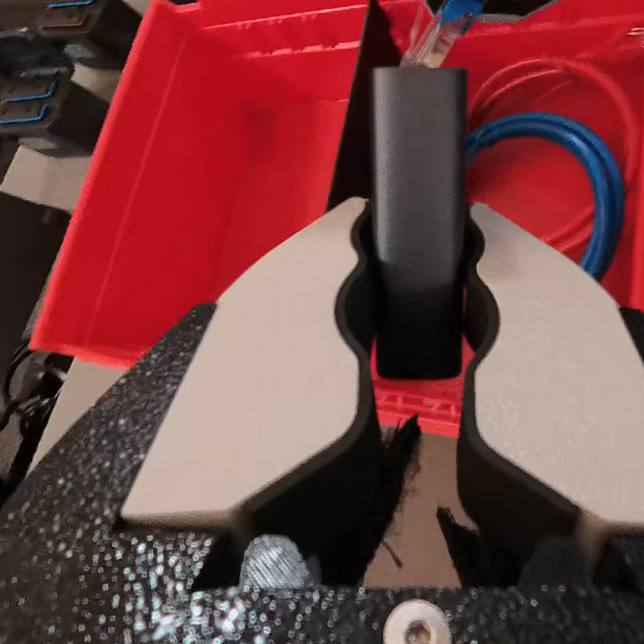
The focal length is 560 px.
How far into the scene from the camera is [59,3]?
0.47 m

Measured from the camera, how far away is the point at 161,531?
0.227 ft

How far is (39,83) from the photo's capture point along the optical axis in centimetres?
46.2

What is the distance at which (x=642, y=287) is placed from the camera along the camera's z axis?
213 millimetres

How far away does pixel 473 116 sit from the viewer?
0.30 metres

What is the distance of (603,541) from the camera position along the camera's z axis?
0.202 ft

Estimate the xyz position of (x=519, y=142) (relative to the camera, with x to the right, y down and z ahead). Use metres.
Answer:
(0.117, -0.108, 0.300)

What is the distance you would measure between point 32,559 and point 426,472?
253mm

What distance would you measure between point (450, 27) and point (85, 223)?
0.844ft

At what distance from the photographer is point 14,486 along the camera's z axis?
20.14 inches

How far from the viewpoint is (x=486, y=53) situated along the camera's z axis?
28.4 centimetres

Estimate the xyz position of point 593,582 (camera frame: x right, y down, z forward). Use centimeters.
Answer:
(3.2, 2.9, 6.4)

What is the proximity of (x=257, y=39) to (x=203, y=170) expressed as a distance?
9.1cm

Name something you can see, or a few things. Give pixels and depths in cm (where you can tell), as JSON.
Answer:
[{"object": "coiled blue cable", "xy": [575, 161]}, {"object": "dark grey box-shaped adapter", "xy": [416, 182], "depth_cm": 9.6}, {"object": "plug", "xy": [431, 46], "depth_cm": 11.6}, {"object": "black divider", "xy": [359, 88]}, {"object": "red bin", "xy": [193, 161], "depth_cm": 36.6}]
